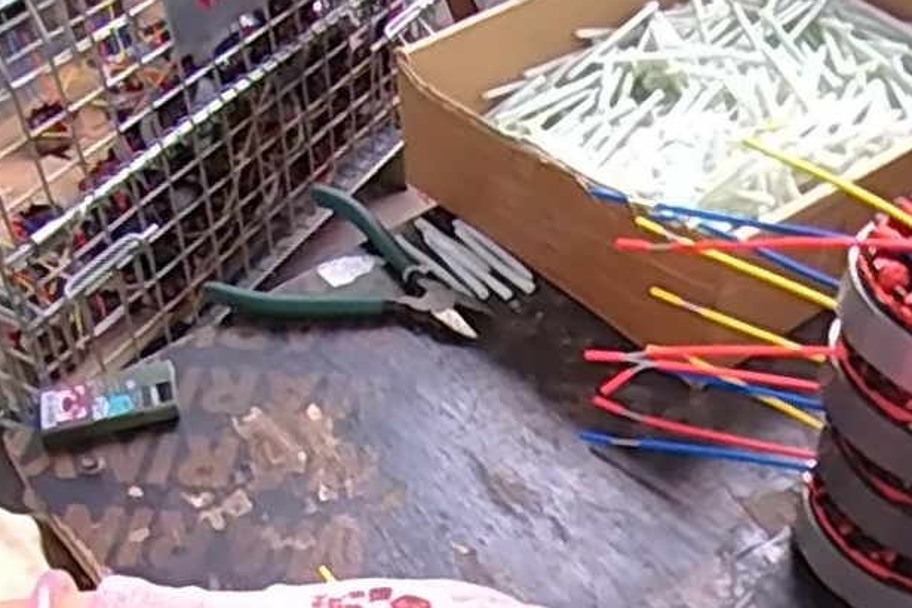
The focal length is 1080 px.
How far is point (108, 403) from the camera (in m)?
0.533
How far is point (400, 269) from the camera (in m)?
0.600
